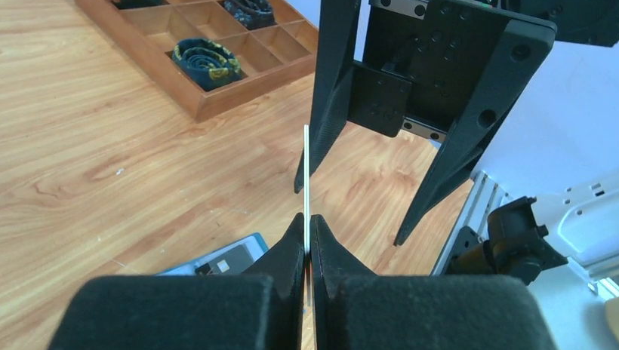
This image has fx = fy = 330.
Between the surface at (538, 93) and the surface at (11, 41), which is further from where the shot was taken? the surface at (538, 93)
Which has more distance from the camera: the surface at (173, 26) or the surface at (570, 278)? the surface at (570, 278)
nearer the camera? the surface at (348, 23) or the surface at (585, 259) the surface at (348, 23)
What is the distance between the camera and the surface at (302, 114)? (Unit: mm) 550 millimeters
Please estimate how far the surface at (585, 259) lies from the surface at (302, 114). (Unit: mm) 655 millimeters
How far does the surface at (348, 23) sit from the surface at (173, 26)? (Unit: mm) 430 millimeters
